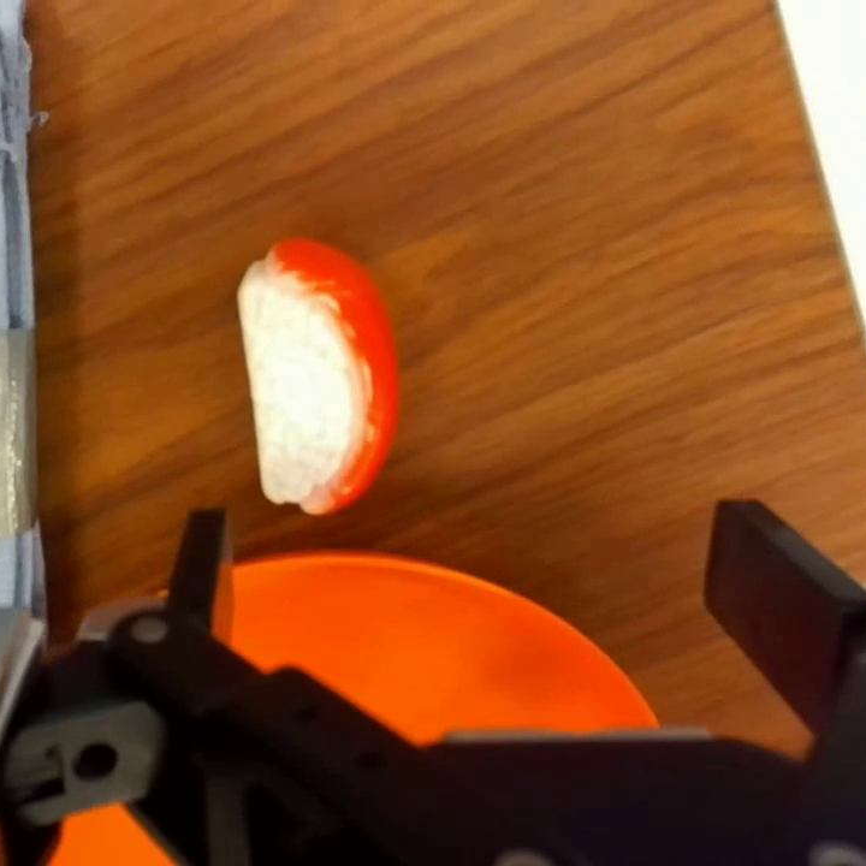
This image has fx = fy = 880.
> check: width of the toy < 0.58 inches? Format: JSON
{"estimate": false}
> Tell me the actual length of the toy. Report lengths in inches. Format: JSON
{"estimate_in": 2}
